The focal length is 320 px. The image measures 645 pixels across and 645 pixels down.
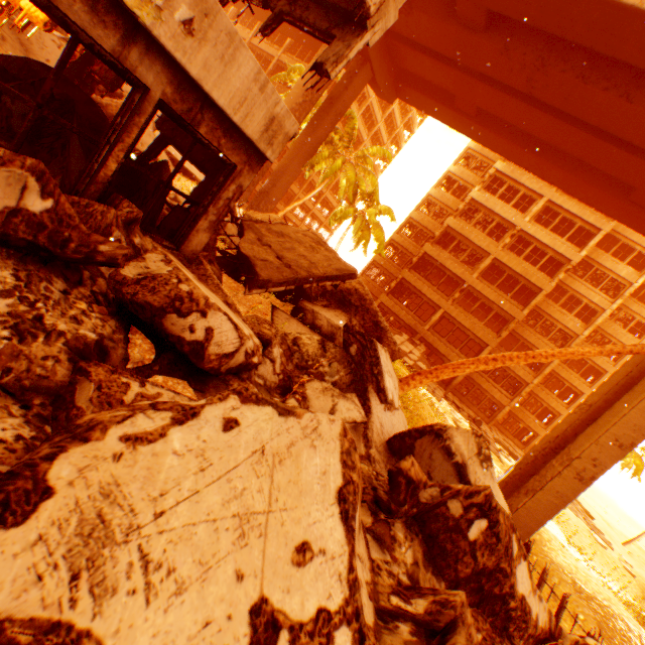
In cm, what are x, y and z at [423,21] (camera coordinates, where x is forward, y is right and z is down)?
(1770, 556, -1651)

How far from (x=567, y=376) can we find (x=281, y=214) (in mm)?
32622

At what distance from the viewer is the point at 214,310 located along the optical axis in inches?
130

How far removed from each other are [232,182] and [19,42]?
471 inches

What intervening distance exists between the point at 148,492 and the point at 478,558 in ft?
8.61

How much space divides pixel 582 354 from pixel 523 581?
726cm

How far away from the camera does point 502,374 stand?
39.5m

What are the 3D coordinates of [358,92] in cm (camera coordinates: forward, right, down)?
(2286, 254, -1632)

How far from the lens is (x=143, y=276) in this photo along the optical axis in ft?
10.5

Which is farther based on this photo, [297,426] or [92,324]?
[92,324]

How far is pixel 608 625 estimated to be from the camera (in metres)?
12.8

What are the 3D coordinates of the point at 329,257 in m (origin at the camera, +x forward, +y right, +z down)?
(9.01, 0.18, -1.82)

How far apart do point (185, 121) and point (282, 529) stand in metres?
4.28

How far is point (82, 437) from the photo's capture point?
1.55 m

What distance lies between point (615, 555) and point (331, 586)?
106 feet

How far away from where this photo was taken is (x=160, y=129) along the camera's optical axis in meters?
5.79

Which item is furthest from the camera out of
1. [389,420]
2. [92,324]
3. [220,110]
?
[389,420]

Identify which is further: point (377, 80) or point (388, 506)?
point (377, 80)

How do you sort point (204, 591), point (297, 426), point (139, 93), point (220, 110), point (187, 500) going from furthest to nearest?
point (220, 110)
point (139, 93)
point (297, 426)
point (187, 500)
point (204, 591)

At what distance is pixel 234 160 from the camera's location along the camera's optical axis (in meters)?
4.60

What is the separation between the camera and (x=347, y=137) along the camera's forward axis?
2388 cm

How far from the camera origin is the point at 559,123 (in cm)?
1698
